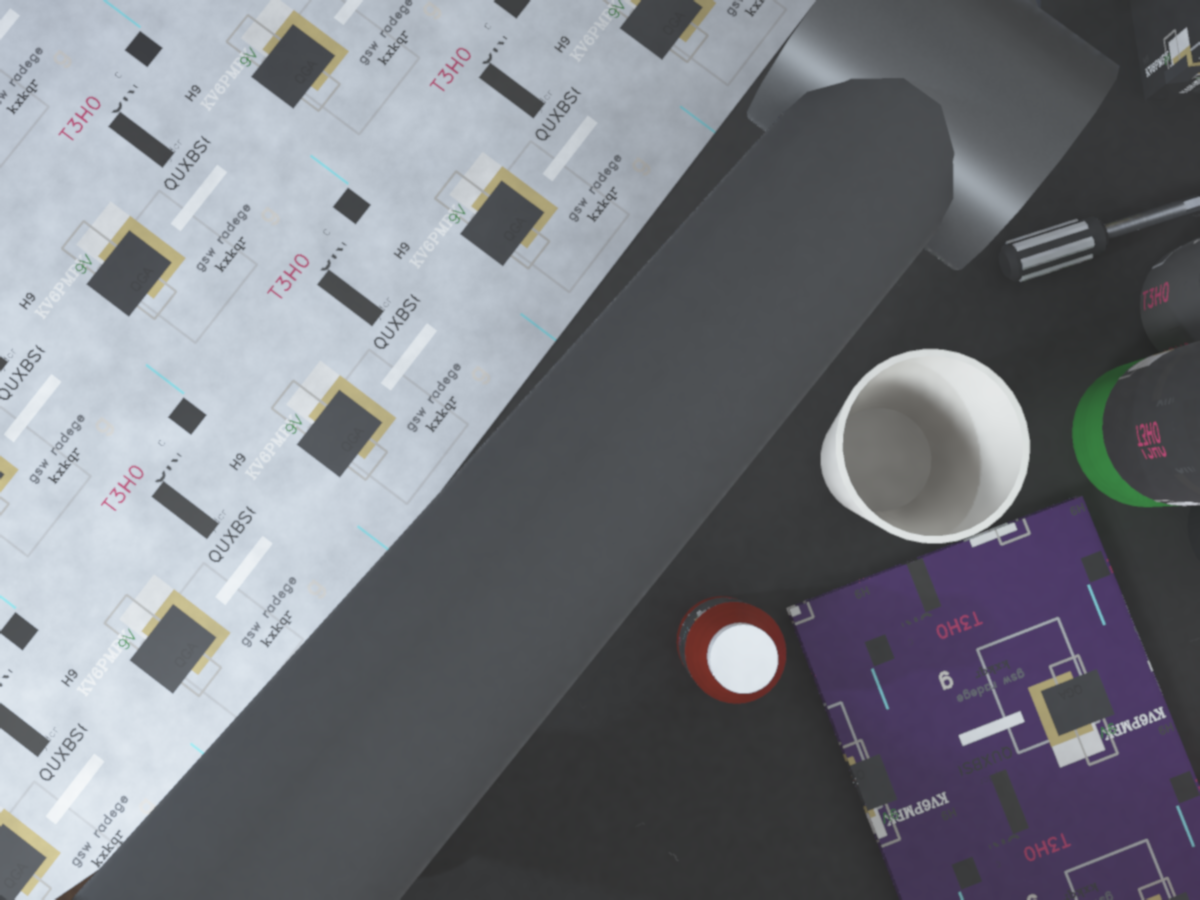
* **the bottle at column 731, row 649 distance to camera:** 0.58 m.
* **range to the cup at column 928, row 447:** 0.68 m.
* **viewer distance to the screwdriver at column 1079, row 240:** 0.67 m.
